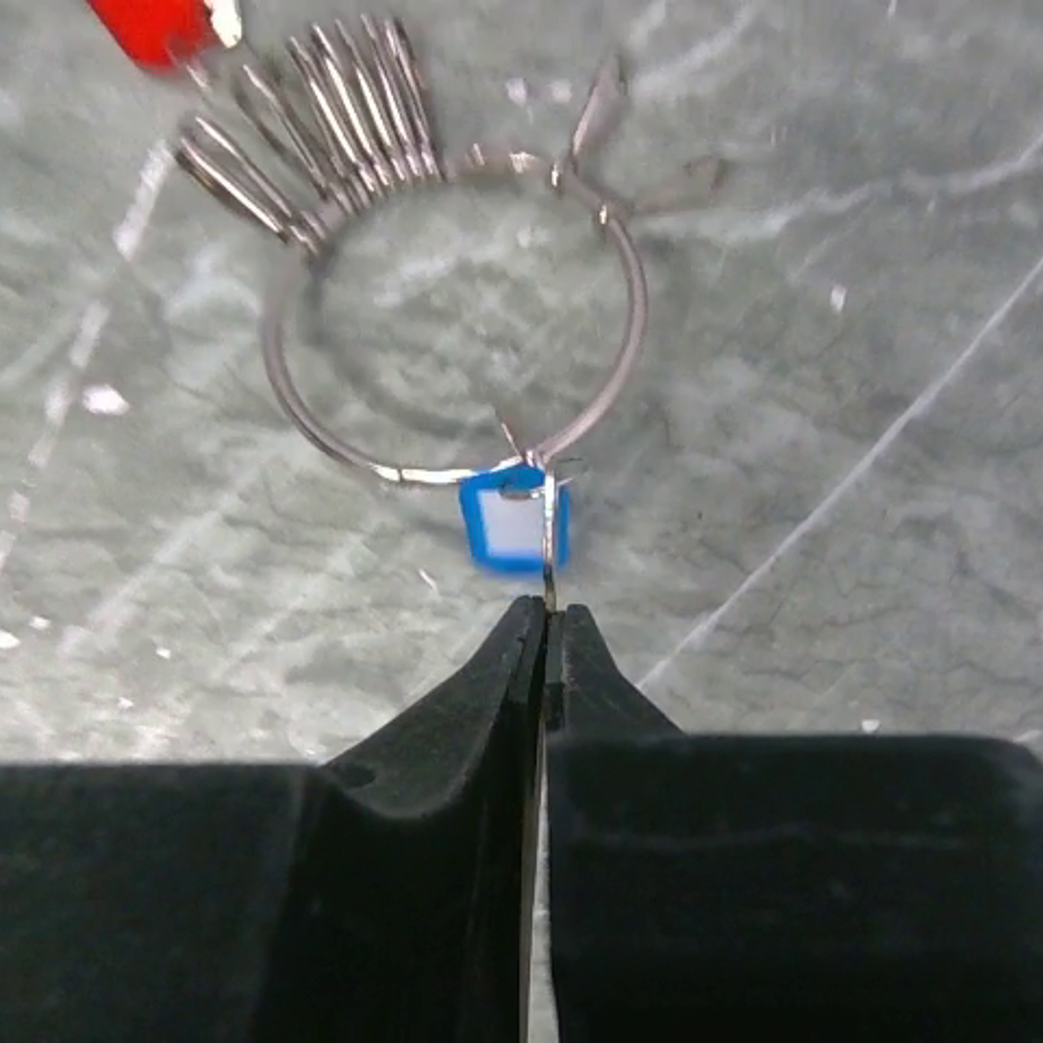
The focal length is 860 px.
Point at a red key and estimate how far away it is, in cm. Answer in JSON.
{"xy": [151, 42], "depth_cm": 19.1}
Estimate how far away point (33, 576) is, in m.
0.197
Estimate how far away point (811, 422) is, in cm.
21.3
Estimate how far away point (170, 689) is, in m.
0.200
